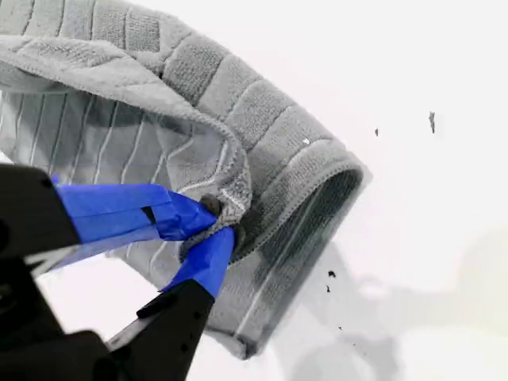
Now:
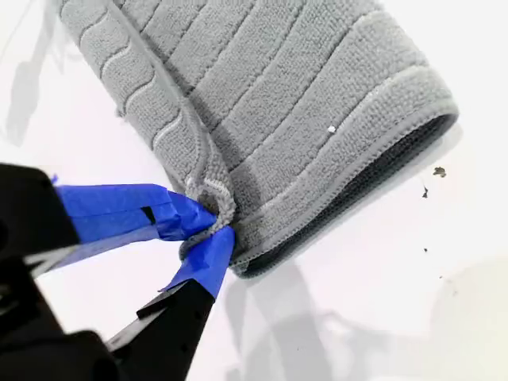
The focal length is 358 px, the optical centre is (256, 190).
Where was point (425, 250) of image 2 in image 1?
[340, 328]
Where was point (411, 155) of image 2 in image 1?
[309, 264]
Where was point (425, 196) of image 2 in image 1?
[327, 289]
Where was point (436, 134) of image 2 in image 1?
[321, 247]
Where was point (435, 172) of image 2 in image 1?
[328, 272]
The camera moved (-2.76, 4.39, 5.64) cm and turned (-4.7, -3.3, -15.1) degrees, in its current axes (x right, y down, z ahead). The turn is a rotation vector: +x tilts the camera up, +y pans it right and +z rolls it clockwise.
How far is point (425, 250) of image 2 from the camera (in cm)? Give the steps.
Same point in image 1: (340, 328)
Lens distortion: small
Without the rotation = (340, 328) rotated by (4.7, 3.3, 15.1) degrees = (324, 316)
Disparity in x = 324 − 425 = -101 px
Pixels from centre = 324 − 256 = 68 px
Depth = (focal length × move right − pixels from centre × move ahead) ÷ disparity = (358 × (-2.76) − 68 × 5.64) ÷ (-101) = (-988.08 − 383.52) ÷ (-101) = -1371.6 ÷ (-101) = 13.6 cm
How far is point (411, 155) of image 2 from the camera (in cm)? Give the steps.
Same point in image 1: (309, 264)
Lens distortion: small
Without the rotation = (309, 264) rotated by (4.7, 3.3, 15.1) degrees = (312, 248)
Disparity in x = 312 − 411 = -99 px
Pixels from centre = 312 − 256 = 56 px
Depth = (focal length × move right − pixels from centre × move ahead) ÷ disparity = (358 × (-2.76) − 56 × 5.64) ÷ (-99) = (-988.08 − 315.84) ÷ (-99) = -1303.92 ÷ (-99) = 13.2 cm
